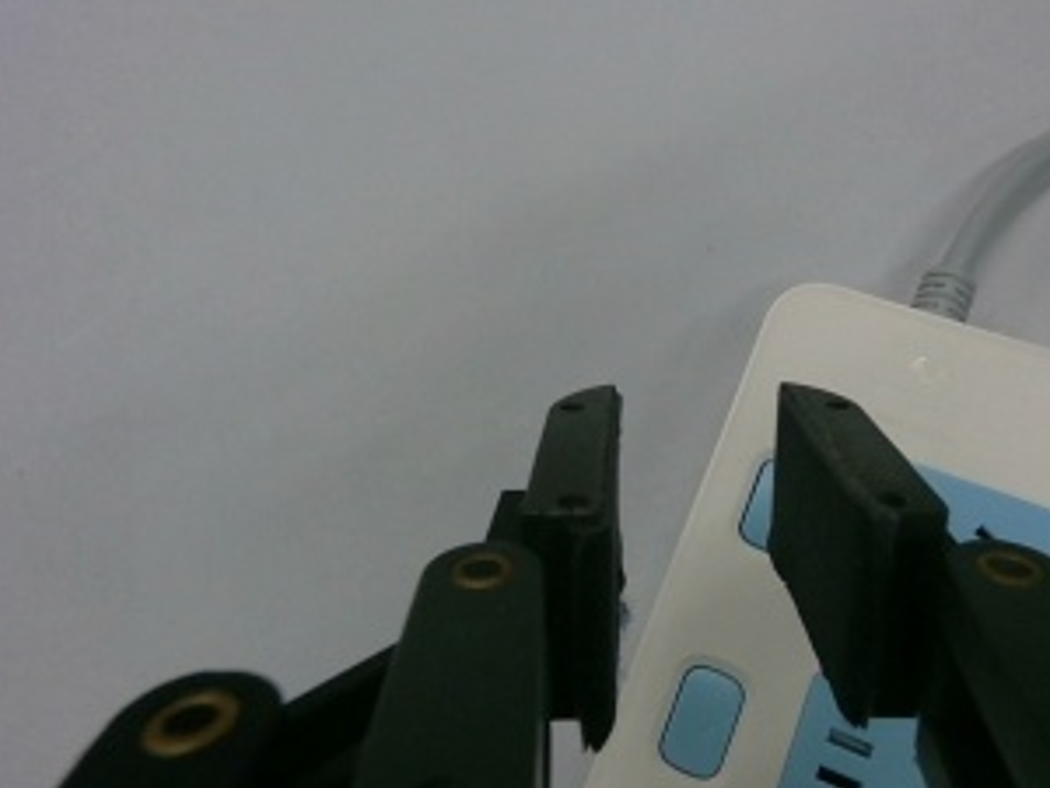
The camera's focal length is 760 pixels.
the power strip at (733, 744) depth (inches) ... 5.3
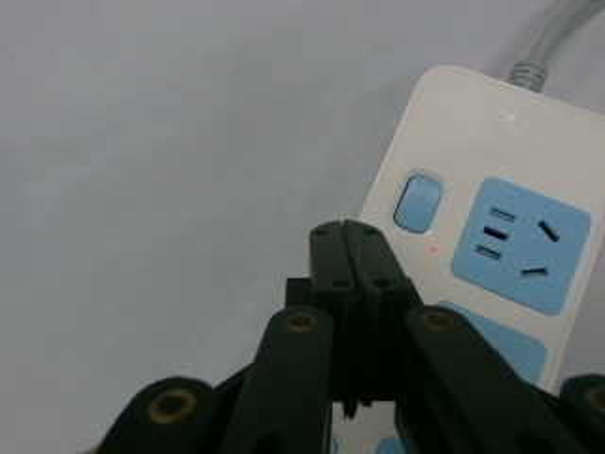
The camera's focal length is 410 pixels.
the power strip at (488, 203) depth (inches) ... 5.0
